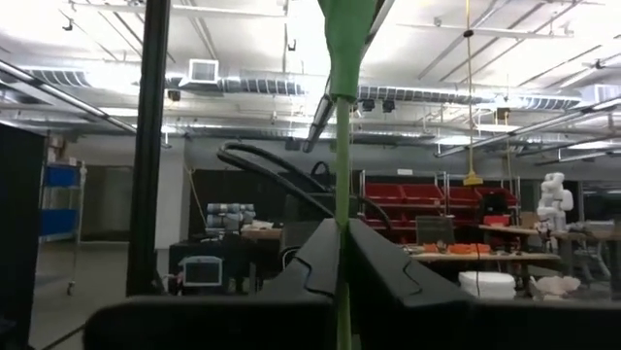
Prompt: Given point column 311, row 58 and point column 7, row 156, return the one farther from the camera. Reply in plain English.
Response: That would be point column 311, row 58.

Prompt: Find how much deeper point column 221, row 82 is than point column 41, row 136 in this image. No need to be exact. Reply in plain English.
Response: Just about 141 cm.

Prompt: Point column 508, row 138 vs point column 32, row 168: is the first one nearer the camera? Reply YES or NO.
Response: NO.

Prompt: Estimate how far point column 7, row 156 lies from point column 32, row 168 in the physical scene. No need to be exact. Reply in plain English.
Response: Somewhere around 22 cm.

